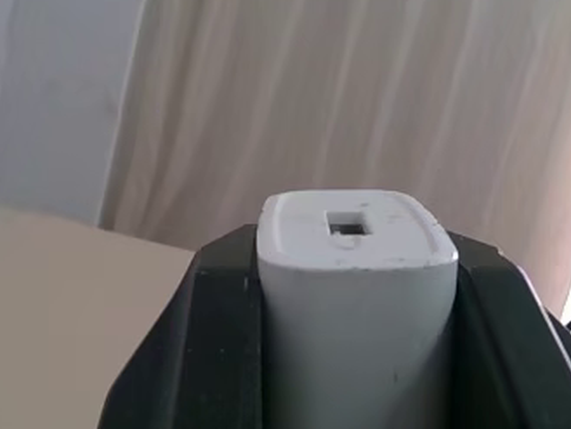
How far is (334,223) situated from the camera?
0.085 meters

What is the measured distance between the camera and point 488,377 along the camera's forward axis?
0.065m

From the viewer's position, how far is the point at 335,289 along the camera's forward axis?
70 mm

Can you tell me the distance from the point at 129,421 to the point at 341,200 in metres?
0.041

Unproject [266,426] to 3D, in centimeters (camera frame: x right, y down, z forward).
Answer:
(-0.2, 2.3, 7.5)

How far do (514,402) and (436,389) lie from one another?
0.046 feet

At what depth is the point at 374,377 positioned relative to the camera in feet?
0.237

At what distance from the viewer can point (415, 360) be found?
0.072 metres

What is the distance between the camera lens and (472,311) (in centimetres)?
7.2

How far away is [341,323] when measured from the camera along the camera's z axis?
0.071 meters

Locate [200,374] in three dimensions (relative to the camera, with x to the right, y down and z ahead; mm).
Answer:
(-8, 15, 63)

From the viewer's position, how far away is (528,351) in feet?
0.216

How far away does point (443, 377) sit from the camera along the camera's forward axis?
0.243 ft

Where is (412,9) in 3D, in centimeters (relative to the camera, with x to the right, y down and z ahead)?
(24.7, -40.1, 132.9)
